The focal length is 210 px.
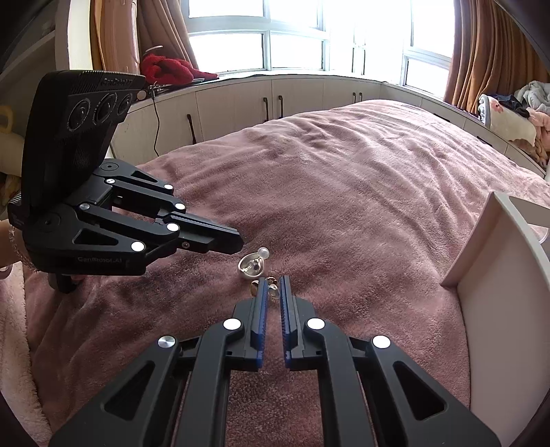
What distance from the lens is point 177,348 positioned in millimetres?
64

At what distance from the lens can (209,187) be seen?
227mm

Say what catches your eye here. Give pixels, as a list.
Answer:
- silver hoop earring (252, 267)
- gold earring (272, 291)

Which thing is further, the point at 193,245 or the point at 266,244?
the point at 266,244

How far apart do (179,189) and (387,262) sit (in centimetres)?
22.6

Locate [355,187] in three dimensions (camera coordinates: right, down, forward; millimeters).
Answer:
(88, -45, 217)

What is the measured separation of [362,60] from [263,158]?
2438mm

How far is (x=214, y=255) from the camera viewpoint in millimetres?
169

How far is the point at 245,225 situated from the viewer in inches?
7.44

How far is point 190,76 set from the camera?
0.666 metres

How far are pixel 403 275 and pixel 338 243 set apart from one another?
6.1 centimetres

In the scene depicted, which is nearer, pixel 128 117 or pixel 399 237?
pixel 399 237

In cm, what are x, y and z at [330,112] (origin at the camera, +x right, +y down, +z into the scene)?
(13.2, -27.2, 43.0)

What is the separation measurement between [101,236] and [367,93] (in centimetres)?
163.7

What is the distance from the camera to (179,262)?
0.539 feet

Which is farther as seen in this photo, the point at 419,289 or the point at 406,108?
the point at 406,108

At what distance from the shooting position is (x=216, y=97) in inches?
26.89

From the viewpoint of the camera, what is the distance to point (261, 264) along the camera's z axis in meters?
0.161
